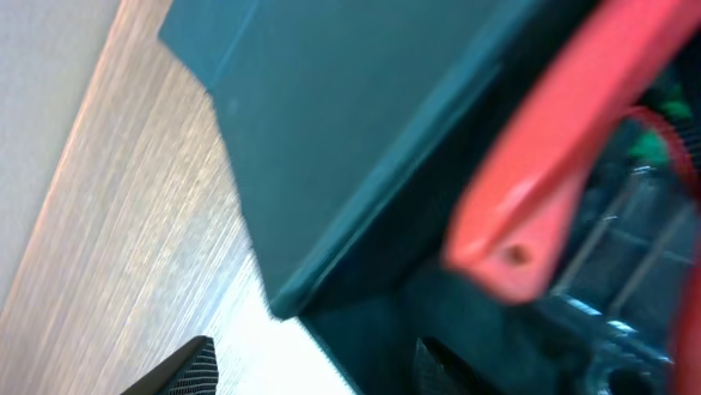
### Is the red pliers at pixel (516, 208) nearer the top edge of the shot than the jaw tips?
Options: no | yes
yes

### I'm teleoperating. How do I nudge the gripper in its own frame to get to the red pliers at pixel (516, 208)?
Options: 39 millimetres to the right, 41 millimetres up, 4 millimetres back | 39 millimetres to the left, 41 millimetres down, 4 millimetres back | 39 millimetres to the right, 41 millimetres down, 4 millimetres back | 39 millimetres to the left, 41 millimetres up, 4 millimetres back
39 millimetres to the right, 41 millimetres up, 4 millimetres back

